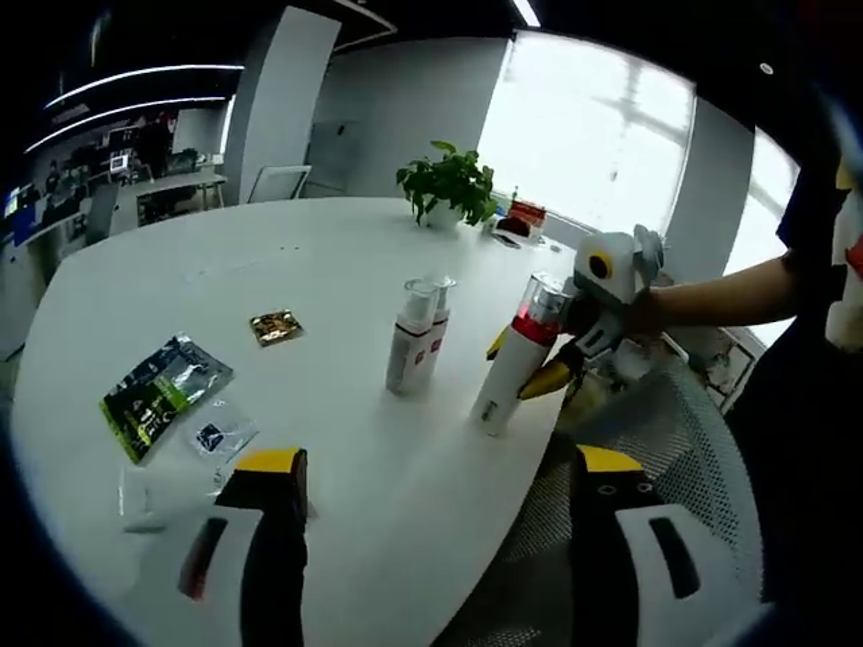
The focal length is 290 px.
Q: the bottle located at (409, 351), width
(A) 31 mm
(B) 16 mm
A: (A) 31 mm
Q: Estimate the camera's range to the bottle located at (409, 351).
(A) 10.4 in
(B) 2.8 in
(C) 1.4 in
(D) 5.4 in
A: (A) 10.4 in
